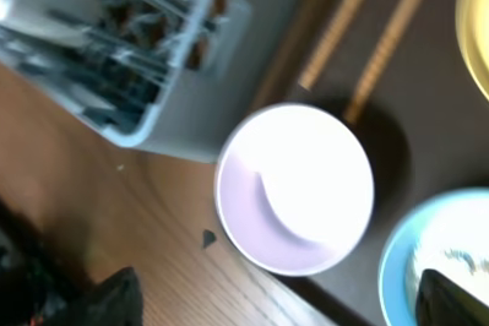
Should the plate at (487, 222) be moved right or left so that it lands in the horizontal middle of the photo?
(A) left (B) right
-> (A)
Which side of the dark brown serving tray at (443, 146) are the gripper jaws on in the image, right or left?
(A) right (B) left
-> (B)
Quick check: if the gripper pushes 12cm straight ahead, do the fingertips go beyond the dark brown serving tray at (443, 146)?
(A) No (B) Yes
-> (A)
